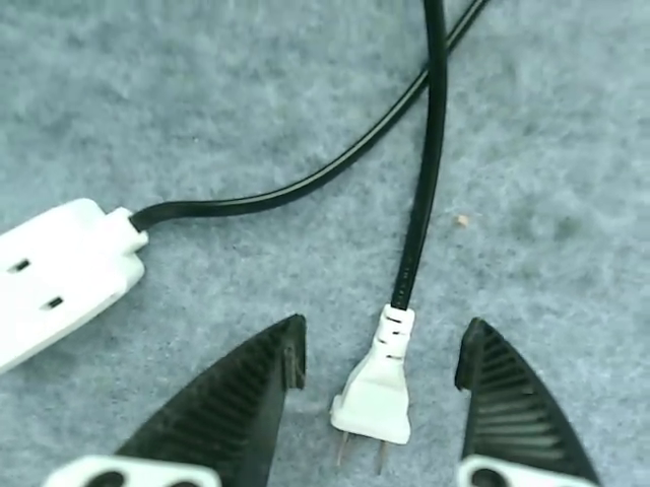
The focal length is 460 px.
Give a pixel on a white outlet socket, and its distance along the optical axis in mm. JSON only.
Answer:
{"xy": [61, 279], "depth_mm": 115}

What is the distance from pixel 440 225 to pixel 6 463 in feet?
0.52

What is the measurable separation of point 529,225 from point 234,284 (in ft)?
0.28

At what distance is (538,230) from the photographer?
13.0 cm

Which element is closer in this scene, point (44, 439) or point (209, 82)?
point (209, 82)

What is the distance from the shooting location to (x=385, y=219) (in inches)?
5.11

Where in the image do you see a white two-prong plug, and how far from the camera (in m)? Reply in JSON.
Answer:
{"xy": [376, 394], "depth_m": 0.136}

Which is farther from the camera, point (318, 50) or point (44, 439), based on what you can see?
point (44, 439)

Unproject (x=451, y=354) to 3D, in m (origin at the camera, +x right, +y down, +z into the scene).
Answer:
(0.035, 0.034, 0.140)

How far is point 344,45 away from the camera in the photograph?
0.12 metres

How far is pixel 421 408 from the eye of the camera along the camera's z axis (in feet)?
0.48

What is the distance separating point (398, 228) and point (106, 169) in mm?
83

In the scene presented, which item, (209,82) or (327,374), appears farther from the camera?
(327,374)

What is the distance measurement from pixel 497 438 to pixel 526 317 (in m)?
0.06

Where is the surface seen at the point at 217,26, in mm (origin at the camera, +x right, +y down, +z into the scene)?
(-30, -56, 118)

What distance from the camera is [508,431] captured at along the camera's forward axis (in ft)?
0.28

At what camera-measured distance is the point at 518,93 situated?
4.83 inches

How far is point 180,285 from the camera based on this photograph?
0.14 meters

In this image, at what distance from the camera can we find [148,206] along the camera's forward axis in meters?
0.13
